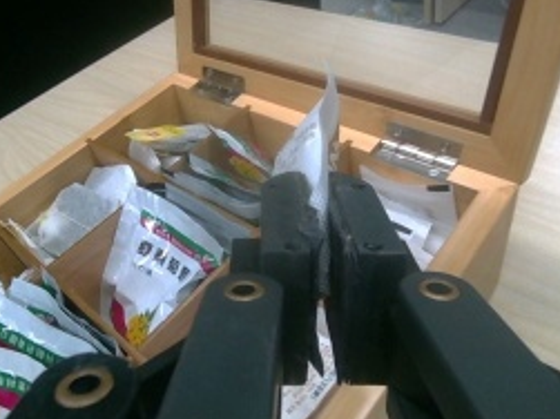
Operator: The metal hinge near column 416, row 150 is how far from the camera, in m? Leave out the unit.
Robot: 0.230
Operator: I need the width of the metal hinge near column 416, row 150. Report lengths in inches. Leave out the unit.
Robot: 0.8
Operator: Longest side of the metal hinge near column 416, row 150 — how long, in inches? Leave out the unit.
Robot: 1.4
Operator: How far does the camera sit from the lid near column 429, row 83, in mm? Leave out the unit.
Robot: 232
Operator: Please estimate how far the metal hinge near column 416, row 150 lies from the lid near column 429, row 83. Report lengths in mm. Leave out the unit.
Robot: 33
